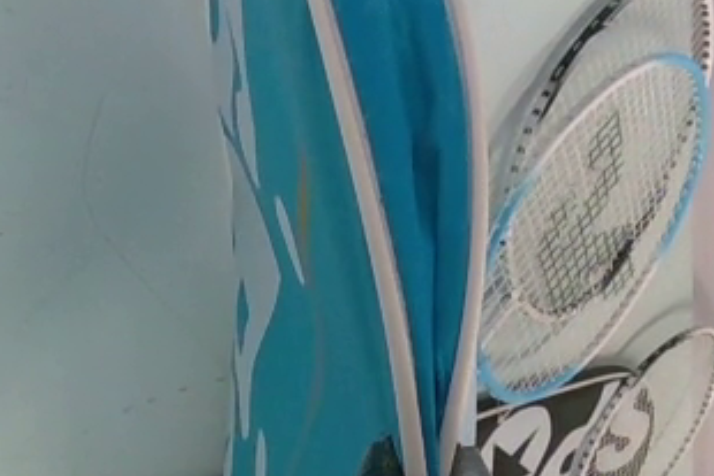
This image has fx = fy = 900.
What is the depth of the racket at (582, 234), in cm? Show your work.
Actual size: about 23.2 cm
Edges: (506, 400), (666, 53)
Size in pixels = sqrt((666 - 506)^2 + (400 - 53)^2) = 382 px
Depth = focal length * actual size / size in pixels = 900 * 23.2 / 382 = 54.7 cm
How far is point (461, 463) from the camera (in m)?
0.13
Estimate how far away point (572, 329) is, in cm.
60.2
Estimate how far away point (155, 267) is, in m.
0.34
